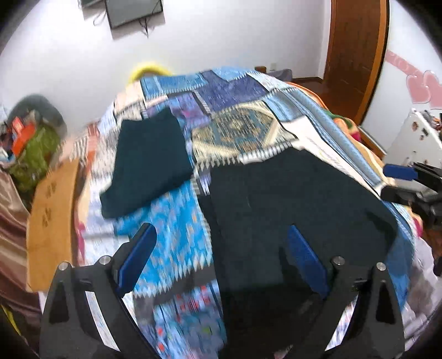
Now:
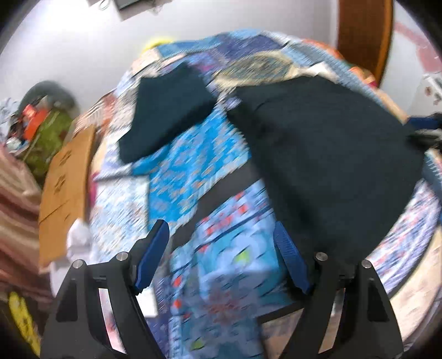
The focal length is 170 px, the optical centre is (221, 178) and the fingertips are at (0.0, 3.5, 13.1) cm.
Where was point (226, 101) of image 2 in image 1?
[200, 177]
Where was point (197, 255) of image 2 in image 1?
[174, 321]
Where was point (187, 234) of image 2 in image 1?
[165, 298]
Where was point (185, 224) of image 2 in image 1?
[164, 290]
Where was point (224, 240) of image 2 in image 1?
[193, 318]
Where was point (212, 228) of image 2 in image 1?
[184, 306]
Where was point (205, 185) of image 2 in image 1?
[179, 270]
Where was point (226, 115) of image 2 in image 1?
[198, 199]
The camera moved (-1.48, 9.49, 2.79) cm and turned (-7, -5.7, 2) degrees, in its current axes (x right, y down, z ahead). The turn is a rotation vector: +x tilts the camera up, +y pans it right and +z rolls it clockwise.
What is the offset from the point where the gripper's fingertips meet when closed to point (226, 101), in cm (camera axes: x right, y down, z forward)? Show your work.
Same point in image 1: (200, 177)
Lens distortion: too large to triangulate
Estimated depth ≈ 26.4 cm
Right of the camera ≈ 0.8 cm
Down from the camera ≈ -12.9 cm
From the fingertips = (right, down, depth) − fingertips = (0.8, -12.9, 26.4) − (0.0, 3.5, 13.1) = (0.8, -16.4, 13.3) cm
Between the fingers? no
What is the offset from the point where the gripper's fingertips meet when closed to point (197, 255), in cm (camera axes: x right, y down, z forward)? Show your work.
Same point in image 1: (174, 321)
Lens distortion: too large to triangulate
Estimated depth ≈ 16.4 cm
Right of the camera ≈ -2.5 cm
Down from the camera ≈ 8.0 cm
From the fingertips = (right, down, depth) − fingertips = (-2.5, 8.0, 16.4) − (0.0, 3.5, 13.1) = (-2.5, 4.5, 3.3) cm
Between the fingers? no
